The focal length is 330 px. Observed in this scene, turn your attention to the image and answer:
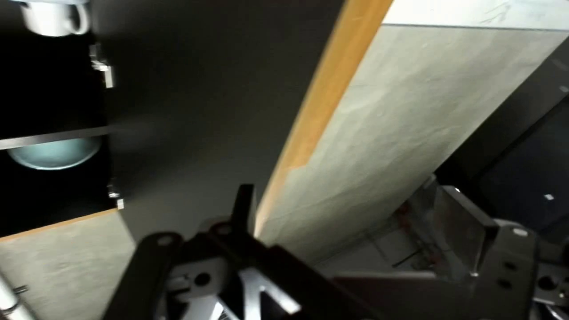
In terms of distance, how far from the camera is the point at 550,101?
10.940 feet

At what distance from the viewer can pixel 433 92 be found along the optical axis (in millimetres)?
2478

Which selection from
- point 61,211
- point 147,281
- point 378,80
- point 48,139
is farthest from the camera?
point 378,80

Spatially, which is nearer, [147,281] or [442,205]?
[147,281]

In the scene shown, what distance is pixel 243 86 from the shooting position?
1.087 feet

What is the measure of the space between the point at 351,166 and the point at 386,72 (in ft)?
3.268

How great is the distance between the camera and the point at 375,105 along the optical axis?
2222mm

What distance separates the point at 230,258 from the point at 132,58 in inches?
19.50

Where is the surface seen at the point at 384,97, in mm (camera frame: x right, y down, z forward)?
(669, -427, 2204)

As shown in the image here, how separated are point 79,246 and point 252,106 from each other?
163.7 centimetres

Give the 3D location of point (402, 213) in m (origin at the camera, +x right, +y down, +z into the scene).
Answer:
(1.776, 0.801, 4.941)

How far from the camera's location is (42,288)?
1675 millimetres

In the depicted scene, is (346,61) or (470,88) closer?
(346,61)

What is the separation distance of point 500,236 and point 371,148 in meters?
2.678

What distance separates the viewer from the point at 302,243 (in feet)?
12.398

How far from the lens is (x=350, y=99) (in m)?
2.029

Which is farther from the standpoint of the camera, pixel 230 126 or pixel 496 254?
pixel 230 126

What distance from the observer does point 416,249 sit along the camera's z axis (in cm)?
490.9

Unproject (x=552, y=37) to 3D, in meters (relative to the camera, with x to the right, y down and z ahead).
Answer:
(2.246, -1.035, 2.752)

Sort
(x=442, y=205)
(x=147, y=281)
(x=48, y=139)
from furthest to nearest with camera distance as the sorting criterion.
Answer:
(x=48, y=139)
(x=442, y=205)
(x=147, y=281)

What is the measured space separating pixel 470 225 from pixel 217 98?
0.301m

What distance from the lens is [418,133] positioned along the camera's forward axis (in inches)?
115.93

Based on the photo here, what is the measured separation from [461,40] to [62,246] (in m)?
2.544
